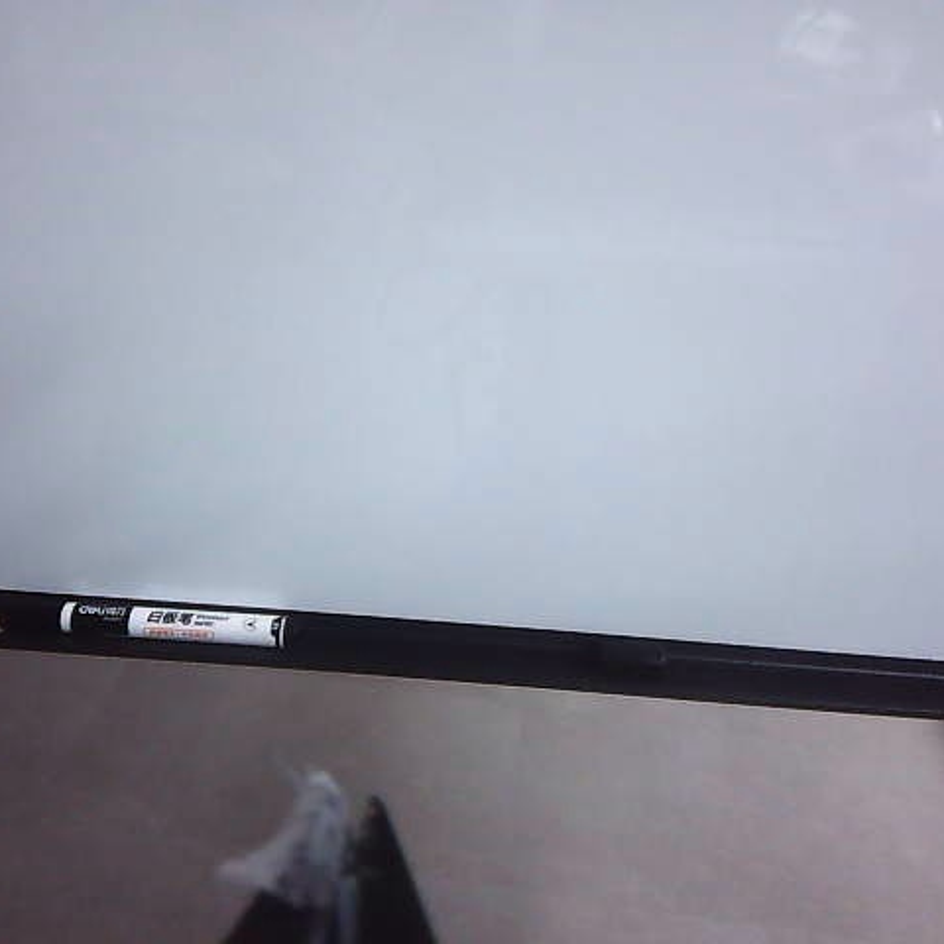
**Estimate depth: the whiteboard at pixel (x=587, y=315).**
37.3 cm

**Tell me the distance between the camera and the marker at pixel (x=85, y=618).**
44.9 cm

**Compute the lateral displacement of the whiteboard from the center of the fingertips.**
7.0 cm to the right

**Tell me the sideways distance I'd have to cover to line up with the marker.**
16.9 cm to the left

